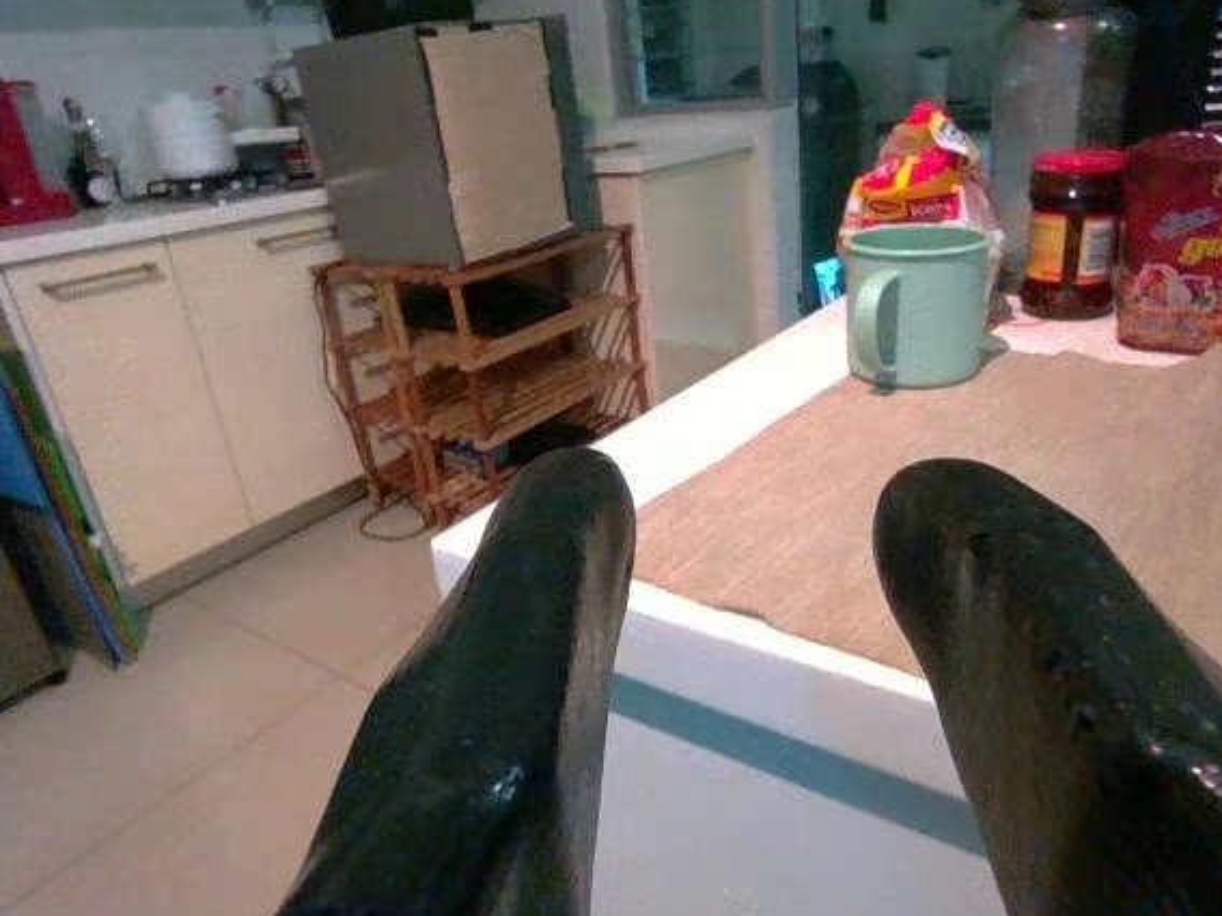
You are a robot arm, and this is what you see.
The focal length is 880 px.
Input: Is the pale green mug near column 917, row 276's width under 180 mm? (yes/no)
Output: yes
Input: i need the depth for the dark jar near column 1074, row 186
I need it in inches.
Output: 21.4 in
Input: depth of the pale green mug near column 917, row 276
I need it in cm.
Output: 45.6 cm
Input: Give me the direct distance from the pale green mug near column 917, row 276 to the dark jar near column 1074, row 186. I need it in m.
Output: 0.168 m
